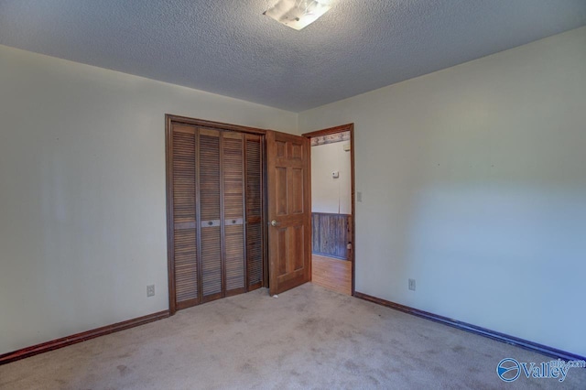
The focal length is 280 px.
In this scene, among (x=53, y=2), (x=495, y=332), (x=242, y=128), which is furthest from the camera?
(x=242, y=128)

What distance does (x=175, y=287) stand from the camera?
304 cm

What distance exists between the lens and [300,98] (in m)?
3.51

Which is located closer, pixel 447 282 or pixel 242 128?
pixel 447 282

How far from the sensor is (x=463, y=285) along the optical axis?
2607mm

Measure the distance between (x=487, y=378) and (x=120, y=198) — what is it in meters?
3.36

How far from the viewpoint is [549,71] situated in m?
2.16

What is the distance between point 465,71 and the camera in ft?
8.41

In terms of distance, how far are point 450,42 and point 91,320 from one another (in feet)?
12.8

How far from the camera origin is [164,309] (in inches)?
115

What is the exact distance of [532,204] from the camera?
2.25m

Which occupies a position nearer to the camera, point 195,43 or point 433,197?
point 195,43

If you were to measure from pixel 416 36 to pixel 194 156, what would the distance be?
8.07 ft

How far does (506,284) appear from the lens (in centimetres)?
238

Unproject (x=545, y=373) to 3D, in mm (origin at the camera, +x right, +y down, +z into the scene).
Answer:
(1792, 1272, 1961)

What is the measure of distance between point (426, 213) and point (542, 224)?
0.89 meters

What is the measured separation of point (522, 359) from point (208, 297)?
3.02 metres

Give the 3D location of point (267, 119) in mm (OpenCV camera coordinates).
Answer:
(-353, -1058, 3867)

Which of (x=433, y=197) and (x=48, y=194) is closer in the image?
(x=48, y=194)

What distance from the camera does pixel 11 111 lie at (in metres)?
2.19

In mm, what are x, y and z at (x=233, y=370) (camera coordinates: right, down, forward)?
(-435, 1291, 2031)

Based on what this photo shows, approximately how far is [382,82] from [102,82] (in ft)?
9.21

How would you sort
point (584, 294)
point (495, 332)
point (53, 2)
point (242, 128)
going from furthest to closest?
point (242, 128)
point (495, 332)
point (584, 294)
point (53, 2)
